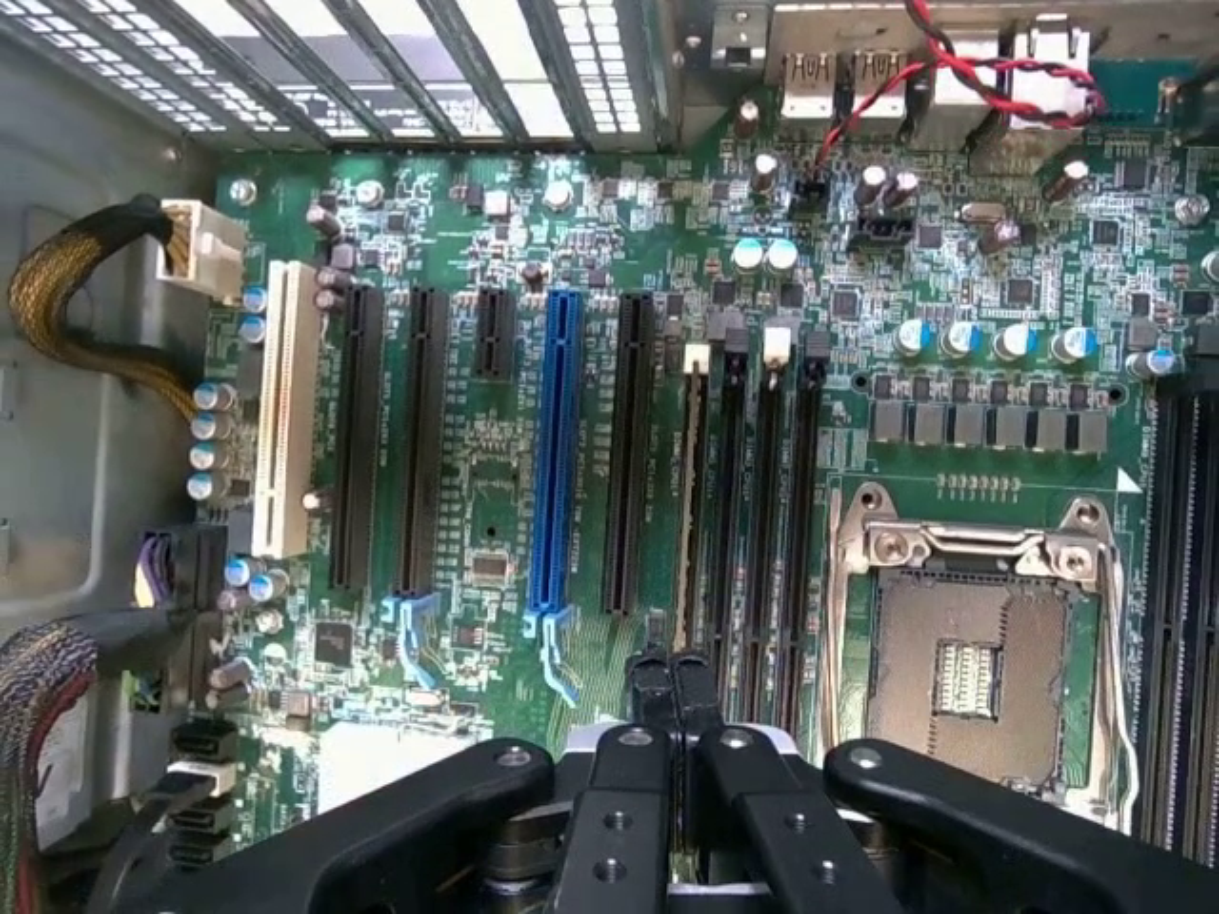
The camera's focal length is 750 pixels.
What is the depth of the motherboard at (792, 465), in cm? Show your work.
Physical size ≈ 27.1 cm
Edge pixels: (194, 475), (1154, 460)
Apparent size = √((1154 − 194)² + (475 − 460)²) = 960 px
Depth = focal length × physical size / apparent size = 750 × 27.1 / 960 = 21.2 cm
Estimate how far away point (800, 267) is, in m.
0.210
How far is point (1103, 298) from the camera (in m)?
0.199
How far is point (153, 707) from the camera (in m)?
0.208
